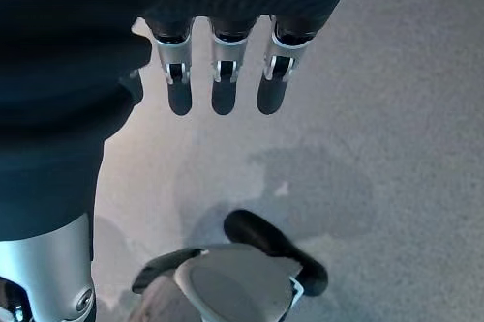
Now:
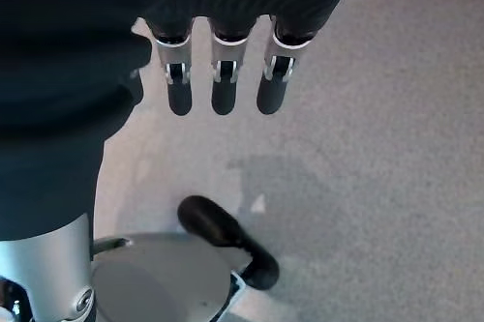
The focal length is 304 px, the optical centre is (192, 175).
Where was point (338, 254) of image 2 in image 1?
[386, 259]
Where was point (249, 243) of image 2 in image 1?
[296, 253]
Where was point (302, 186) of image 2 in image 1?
[344, 194]
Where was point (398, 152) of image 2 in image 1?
[439, 155]
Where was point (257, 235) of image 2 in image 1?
[302, 244]
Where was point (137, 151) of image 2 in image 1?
[181, 170]
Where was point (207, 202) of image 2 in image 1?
[252, 216]
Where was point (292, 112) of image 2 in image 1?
[328, 123]
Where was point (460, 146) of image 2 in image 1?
out of view
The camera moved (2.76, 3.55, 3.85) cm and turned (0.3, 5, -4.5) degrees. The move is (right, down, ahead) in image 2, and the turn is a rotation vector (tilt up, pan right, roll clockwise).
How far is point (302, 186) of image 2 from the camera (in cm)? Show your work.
Same point in image 1: (344, 194)
Lens distortion: small
With the camera's turn undone = (344, 194) rotated by (-0.3, -5, 4.5) degrees = (310, 205)
Disparity in y = 205 - 186 = 19 px
Pixels from centre = 205 - 175 = 30 px
Depth = (focal length × move down - pixels from centre × move ahead) / disparity = (304 × 3.55 - 30 × 3.85) / 19 = (1079.2 - 115.5) / 19 = 963.7 / 19 = 50.7 cm
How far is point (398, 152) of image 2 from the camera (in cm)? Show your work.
Same point in image 1: (439, 155)
Lens distortion: small
With the camera's turn undone = (439, 155) rotated by (-0.3, -5, 4.5) degrees = (398, 175)
Disparity in y = 175 - 152 = 23 px
Pixels from centre = 175 - 175 = 0 px
Depth = (focal length × move down - pixels from centre × move ahead) / disparity = (304 × 3.55 - 0 × 3.85) / 23 = (1079.2 - 0) / 23 = 1079.2 / 23 = 46.9 cm
